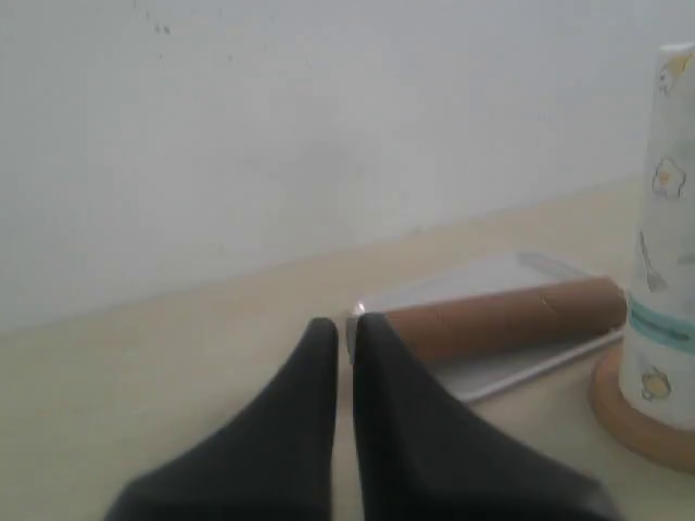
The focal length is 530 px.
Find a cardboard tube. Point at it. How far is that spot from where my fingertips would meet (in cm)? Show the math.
Where the fingertips would meet: at (353, 378), depth ≈ 12.0 cm
Cardboard tube: at (584, 308), depth ≈ 46.2 cm
Ahead = object depth - fingertip depth = 46.2 - 12.0 = 34.2 cm
Right of the fingertips ≈ 20.4 cm
Down from the fingertips ≈ 3.0 cm
Straight-line distance = sqrt(ahead^2 + right^2 + down^2) = sqrt(34.2^2 + 20.4^2 + 3.0^2) = 39.9 cm
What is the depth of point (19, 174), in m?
0.586
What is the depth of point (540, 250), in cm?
67.1
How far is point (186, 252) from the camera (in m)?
0.676
